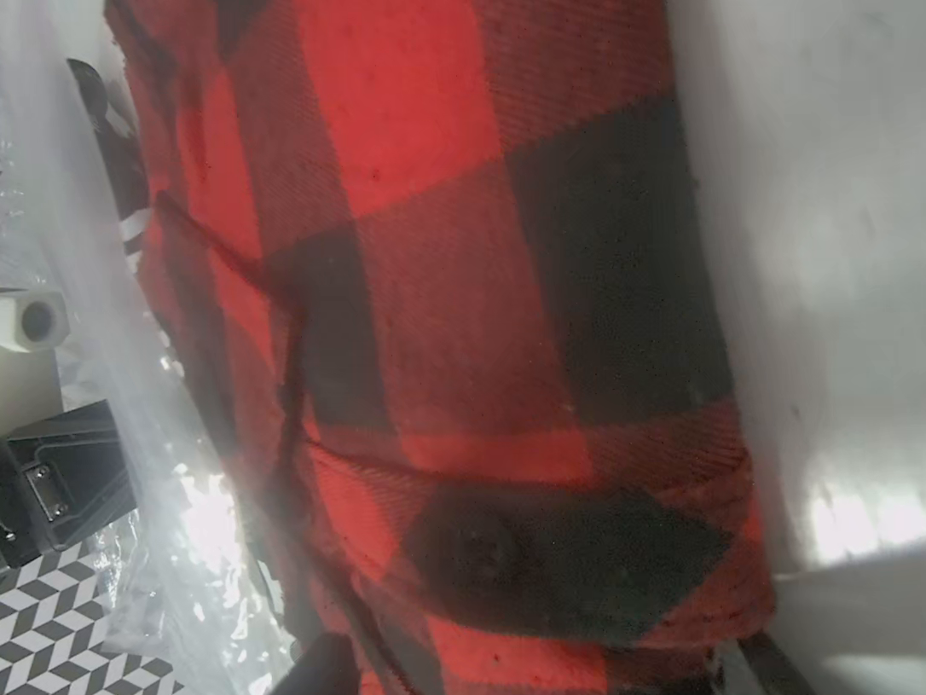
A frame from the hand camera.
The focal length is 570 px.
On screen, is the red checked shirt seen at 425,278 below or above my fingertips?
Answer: The red checked shirt seen at 425,278 appears above the fingertips in the frame.
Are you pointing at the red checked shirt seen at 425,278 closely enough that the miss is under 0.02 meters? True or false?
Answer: False
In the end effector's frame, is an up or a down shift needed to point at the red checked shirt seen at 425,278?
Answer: Move up.
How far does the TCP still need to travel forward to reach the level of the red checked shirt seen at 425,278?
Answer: 2.2 centimeters ahead.
